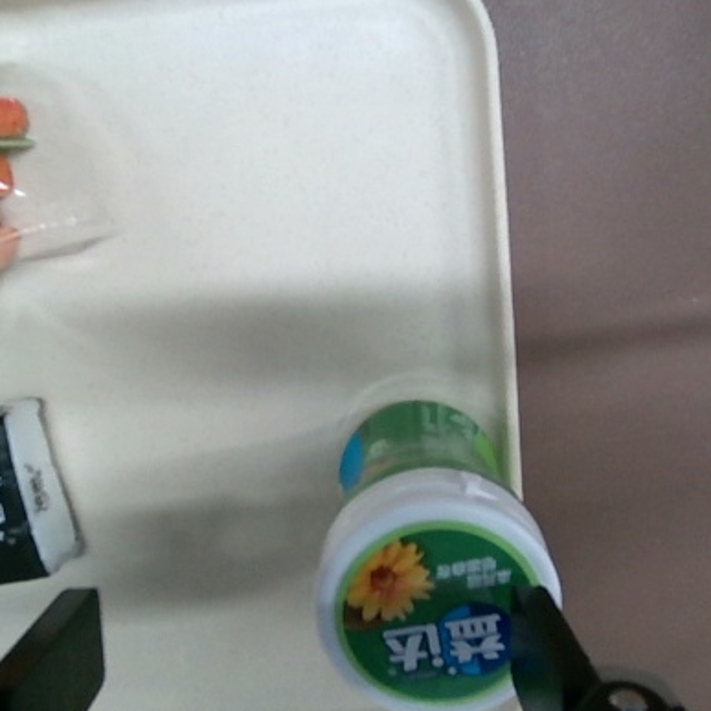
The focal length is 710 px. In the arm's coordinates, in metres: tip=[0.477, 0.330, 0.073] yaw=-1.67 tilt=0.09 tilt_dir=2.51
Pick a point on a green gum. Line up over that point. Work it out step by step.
Green gum: at (434, 598)
Spot straight below the gripper: (312, 595)
Error right in the image ≈ 0.026 m
Error up in the image ≈ 0.001 m
Image right, in the arm's axes = (cos(yaw), sin(yaw)) = (cos(-1.67), sin(-1.67)) = (-0.099, -0.995)
Image up, in the arm's axes = (-sin(yaw), cos(yaw)) = (0.995, -0.099)
Move = error right * image right + error up * image up = 0.026 * (-0.099, -0.995) + 0.001 * (0.995, -0.099) = (-0.002, -0.026) m
New position = tip + move = (0.477, 0.330) + (-0.002, -0.026) = (0.475, 0.304) m
Distance to move = sqrt((-0.002)^2 + (-0.026)^2) = 0.026 m
Lined up before moving (within 0.02 m)? 0.026 >= 0.02, so no
